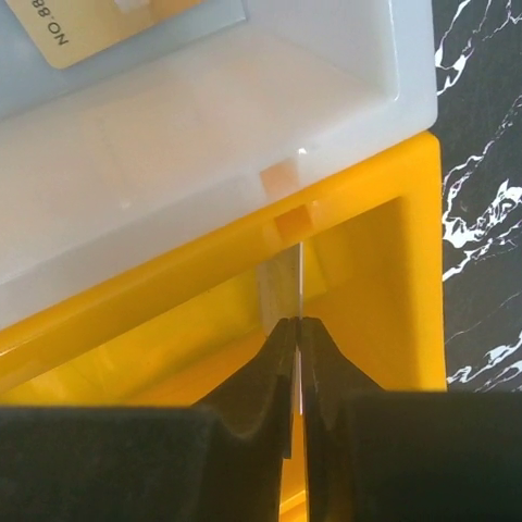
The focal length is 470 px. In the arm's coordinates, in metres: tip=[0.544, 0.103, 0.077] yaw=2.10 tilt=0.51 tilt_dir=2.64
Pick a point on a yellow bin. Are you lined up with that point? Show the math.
Yellow bin: at (145, 339)
Where the gripper would land: (242, 246)
Offset right in the image ≈ -0.045 m
Offset up in the image ≈ -0.033 m
Image right, in the arm's axes = (cos(yaw), sin(yaw)) = (cos(2.10), sin(2.10)) = (-0.505, 0.863)
Image up, in the arm's axes = (-sin(yaw), cos(yaw)) = (-0.863, -0.505)
Move = offset right × image right + offset up × image up = -0.045 × (-0.505, 0.863) + (-0.033) × (-0.863, -0.505) = (0.051, -0.022) m
New position = tip + move = (0.544, 0.103) + (0.051, -0.022) = (0.595, 0.081) m
Length of the move = √(0.051² + (-0.022)²) = 0.056 m
Lined up (within 0.02 m)? 0.056 ≥ 0.02, so no
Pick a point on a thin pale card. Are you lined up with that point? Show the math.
Thin pale card: at (74, 27)
Where the gripper would land: (242, 246)
Offset right in the image ≈ -0.041 m
Offset up in the image ≈ 0.082 m
Image right, in the arm's axes = (cos(yaw), sin(yaw)) = (cos(2.10), sin(2.10)) = (-0.505, 0.863)
Image up, in the arm's axes = (-sin(yaw), cos(yaw)) = (-0.863, -0.505)
Move = offset right × image right + offset up × image up = -0.041 × (-0.505, 0.863) + 0.082 × (-0.863, -0.505) = (-0.050, -0.077) m
New position = tip + move = (0.544, 0.103) + (-0.050, -0.077) = (0.494, 0.026) m
Length of the move = √((-0.050)² + (-0.077)²) = 0.092 m
Lined up (within 0.02 m)? 0.092 ≥ 0.02, so no
